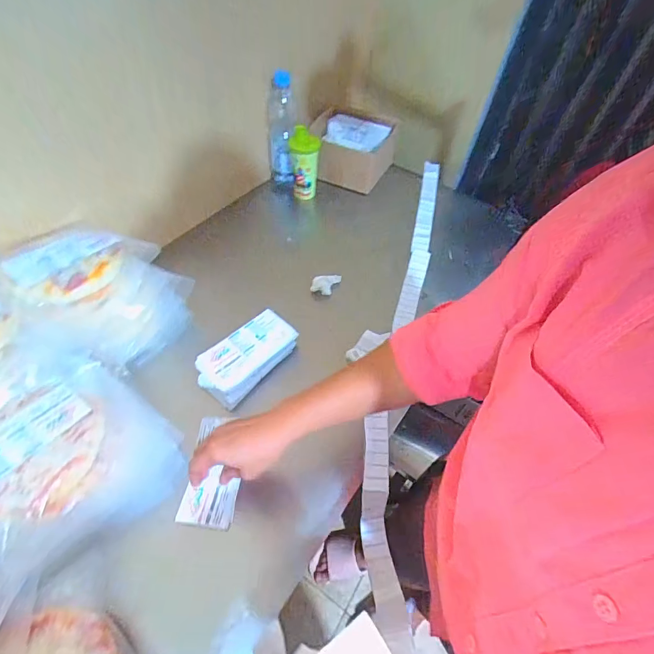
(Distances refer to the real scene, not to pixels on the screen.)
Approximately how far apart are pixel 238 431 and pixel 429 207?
2.451 ft

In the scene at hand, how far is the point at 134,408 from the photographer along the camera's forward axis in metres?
0.485

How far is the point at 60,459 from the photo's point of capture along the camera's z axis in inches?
16.46

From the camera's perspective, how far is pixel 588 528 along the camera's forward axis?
195 millimetres

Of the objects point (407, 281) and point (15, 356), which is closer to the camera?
point (15, 356)

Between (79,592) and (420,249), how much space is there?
791 mm

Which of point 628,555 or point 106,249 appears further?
point 106,249

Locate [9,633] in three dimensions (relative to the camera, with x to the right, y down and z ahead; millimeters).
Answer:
(-318, 307, 374)

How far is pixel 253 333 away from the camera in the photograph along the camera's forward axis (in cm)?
60.8

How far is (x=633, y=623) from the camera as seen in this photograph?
6.78 inches

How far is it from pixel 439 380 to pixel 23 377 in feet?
1.680

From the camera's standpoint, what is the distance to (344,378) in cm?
41.2

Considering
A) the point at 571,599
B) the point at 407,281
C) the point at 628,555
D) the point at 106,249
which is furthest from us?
the point at 407,281

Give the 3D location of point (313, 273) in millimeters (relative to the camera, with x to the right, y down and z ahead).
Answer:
(-40, -156, 1083)

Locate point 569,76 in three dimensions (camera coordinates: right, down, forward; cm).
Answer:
(68.2, -70.3, 104.9)

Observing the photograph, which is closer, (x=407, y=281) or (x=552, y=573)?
(x=552, y=573)

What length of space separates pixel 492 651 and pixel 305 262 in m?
0.900

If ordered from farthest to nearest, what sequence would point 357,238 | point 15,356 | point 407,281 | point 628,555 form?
point 357,238 → point 407,281 → point 15,356 → point 628,555

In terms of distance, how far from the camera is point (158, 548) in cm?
47.9

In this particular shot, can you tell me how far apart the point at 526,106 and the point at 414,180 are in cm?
40.9

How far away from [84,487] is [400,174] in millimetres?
961

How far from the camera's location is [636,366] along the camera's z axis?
0.591ft

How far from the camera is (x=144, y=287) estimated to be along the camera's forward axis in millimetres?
585
